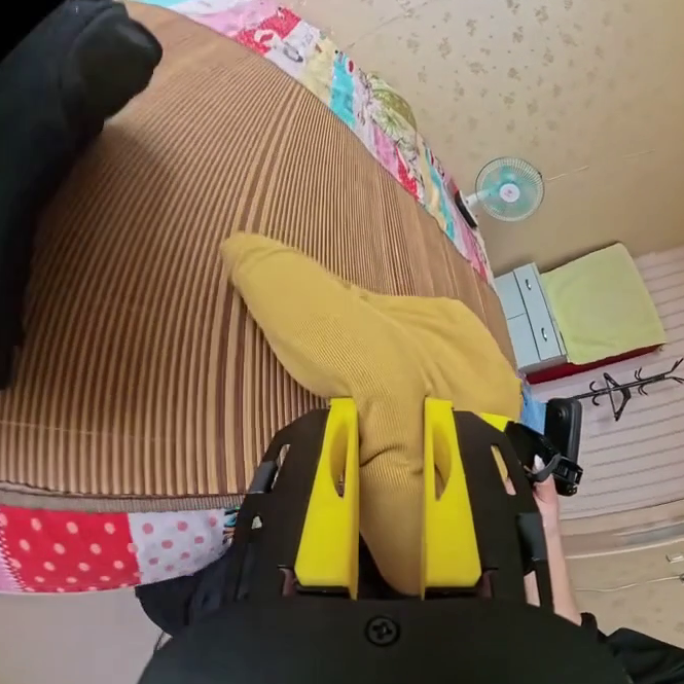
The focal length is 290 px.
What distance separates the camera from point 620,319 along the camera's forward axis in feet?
4.84

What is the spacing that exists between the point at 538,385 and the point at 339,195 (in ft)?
7.62

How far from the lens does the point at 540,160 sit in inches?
49.12

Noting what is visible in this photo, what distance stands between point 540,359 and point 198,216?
86.01 inches

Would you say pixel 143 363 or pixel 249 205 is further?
pixel 249 205

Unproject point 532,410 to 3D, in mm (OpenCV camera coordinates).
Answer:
(601, 200, 768)

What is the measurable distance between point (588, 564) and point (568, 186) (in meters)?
2.21

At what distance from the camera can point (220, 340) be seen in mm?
263

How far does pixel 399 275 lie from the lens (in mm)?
602

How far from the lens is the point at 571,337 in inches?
67.55

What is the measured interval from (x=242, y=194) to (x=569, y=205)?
204.6 centimetres

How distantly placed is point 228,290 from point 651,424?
8.825ft

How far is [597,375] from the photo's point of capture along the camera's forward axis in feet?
5.60

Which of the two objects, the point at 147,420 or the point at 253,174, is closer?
the point at 147,420

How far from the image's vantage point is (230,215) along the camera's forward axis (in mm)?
323

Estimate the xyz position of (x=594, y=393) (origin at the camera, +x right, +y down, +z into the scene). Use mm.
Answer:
(1874, 298, 1612)

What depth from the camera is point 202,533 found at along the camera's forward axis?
0.647 ft

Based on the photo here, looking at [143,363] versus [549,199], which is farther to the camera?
[549,199]

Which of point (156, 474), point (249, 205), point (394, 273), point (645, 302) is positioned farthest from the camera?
point (645, 302)

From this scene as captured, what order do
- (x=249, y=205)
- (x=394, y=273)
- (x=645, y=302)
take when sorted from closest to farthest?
(x=249, y=205) < (x=394, y=273) < (x=645, y=302)

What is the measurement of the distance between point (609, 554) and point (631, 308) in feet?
5.59

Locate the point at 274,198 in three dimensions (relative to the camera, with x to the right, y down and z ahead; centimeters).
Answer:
(-10.0, -20.3, 38.9)

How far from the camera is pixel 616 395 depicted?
153.2 centimetres
